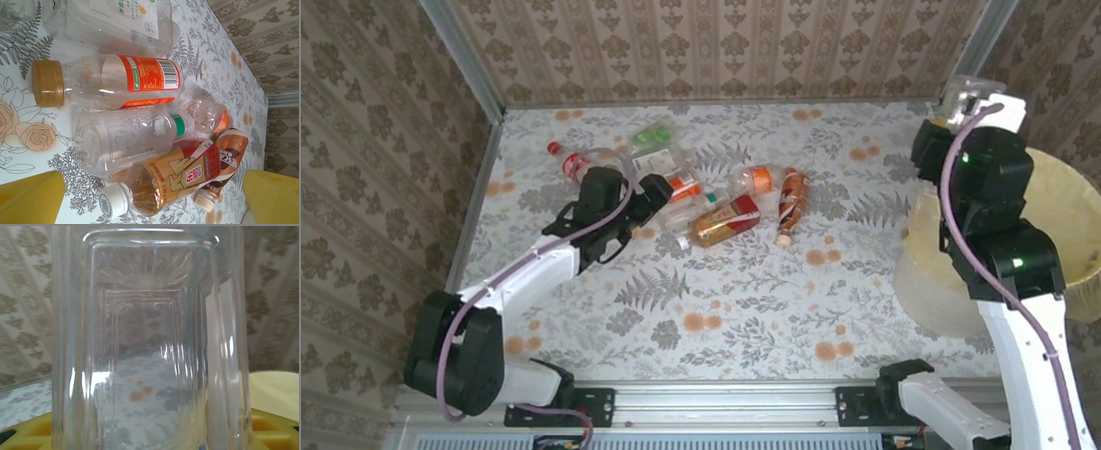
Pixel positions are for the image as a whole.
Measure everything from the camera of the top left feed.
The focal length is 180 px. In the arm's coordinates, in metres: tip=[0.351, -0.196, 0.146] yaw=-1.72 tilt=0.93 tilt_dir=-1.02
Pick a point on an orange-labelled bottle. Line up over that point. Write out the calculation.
Orange-labelled bottle: at (107, 84)
Going straight down, the gripper lands at: (63, 155)
Gap right in the picture ≈ 0.020 m
Gap up in the picture ≈ 0.068 m
Picture right, in the arm's axes = (cos(yaw), sin(yaw)) = (cos(-1.72), sin(-1.72)) = (-0.149, -0.989)
Picture up, in the arm's axes = (-sin(yaw), cos(yaw)) = (0.989, -0.149)
Move = gap right * picture right + gap up * picture up = 0.020 * (-0.149, -0.989) + 0.068 * (0.989, -0.149) = (0.064, -0.030) m
Target = tip + move = (0.351, -0.196) + (0.064, -0.030) = (0.415, -0.226) m
Distance to move = sqrt(0.064^2 + (-0.030)^2) = 0.071 m
Lined up already (within 0.02 m)? 0.071 >= 0.02, so no
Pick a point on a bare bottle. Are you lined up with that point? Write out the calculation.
Bare bottle: at (131, 140)
Going straight down, the gripper lands at: (63, 155)
Gap right in the picture ≈ 0.043 m
Gap up in the picture ≈ 0.015 m
Picture right, in the arm's axes = (cos(yaw), sin(yaw)) = (cos(-1.72), sin(-1.72)) = (-0.149, -0.989)
Picture up, in the arm's axes = (-sin(yaw), cos(yaw)) = (0.989, -0.149)
Move = gap right * picture right + gap up * picture up = 0.043 * (-0.149, -0.989) + 0.015 * (0.989, -0.149) = (0.008, -0.045) m
Target = tip + move = (0.351, -0.196) + (0.008, -0.045) = (0.359, -0.241) m
Distance to move = sqrt(0.008^2 + (-0.045)^2) = 0.046 m
Lined up (within 0.02 m)? 0.046 >= 0.02, so no
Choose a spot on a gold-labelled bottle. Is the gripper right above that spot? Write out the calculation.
Gold-labelled bottle: at (163, 182)
Going straight down, the gripper lands at: (63, 155)
Gap right in the picture ≈ 0.082 m
Gap up in the picture ≈ -0.031 m
Picture right, in the arm's axes = (cos(yaw), sin(yaw)) = (cos(-1.72), sin(-1.72)) = (-0.149, -0.989)
Picture up, in the arm's axes = (-sin(yaw), cos(yaw)) = (0.989, -0.149)
Move = gap right * picture right + gap up * picture up = 0.082 * (-0.149, -0.989) + (-0.031) * (0.989, -0.149) = (-0.043, -0.076) m
Target = tip + move = (0.351, -0.196) + (-0.043, -0.076) = (0.308, -0.272) m
Distance to move = sqrt((-0.043)^2 + (-0.076)^2) = 0.087 m
Lined up (within 0.02 m)? 0.087 >= 0.02, so no
